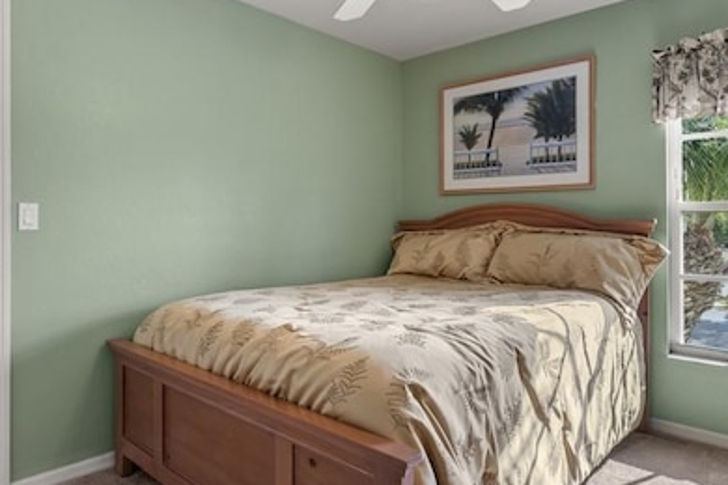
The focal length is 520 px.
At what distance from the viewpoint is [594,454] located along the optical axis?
223 centimetres

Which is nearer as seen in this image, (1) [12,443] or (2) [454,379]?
(2) [454,379]

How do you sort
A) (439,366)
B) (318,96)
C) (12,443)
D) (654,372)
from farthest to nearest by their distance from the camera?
1. (318,96)
2. (654,372)
3. (12,443)
4. (439,366)

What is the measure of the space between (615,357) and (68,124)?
8.97ft

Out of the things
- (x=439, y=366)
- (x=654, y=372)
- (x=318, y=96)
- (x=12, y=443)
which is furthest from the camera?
(x=318, y=96)

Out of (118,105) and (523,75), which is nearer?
(118,105)

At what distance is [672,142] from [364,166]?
77.0 inches

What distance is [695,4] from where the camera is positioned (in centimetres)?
276

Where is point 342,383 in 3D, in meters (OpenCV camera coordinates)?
(-0.06, 0.40, 1.51)

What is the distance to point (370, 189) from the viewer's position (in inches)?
154

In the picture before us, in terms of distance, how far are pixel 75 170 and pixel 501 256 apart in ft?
7.56

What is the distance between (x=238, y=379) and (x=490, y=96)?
2.66 m

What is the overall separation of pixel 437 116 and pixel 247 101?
4.97 feet

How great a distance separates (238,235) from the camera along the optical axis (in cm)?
304

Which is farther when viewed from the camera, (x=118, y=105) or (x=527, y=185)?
(x=527, y=185)

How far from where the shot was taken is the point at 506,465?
1683 mm

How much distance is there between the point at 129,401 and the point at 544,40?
3130mm

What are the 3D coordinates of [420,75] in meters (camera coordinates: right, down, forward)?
(0.44, -1.30, 4.04)

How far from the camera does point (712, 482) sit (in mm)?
2331

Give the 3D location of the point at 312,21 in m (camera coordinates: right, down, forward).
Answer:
(-0.33, -1.42, 3.33)

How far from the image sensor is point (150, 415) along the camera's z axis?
86.7 inches

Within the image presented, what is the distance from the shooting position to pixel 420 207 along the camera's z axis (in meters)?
4.04

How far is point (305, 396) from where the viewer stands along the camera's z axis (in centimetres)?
159
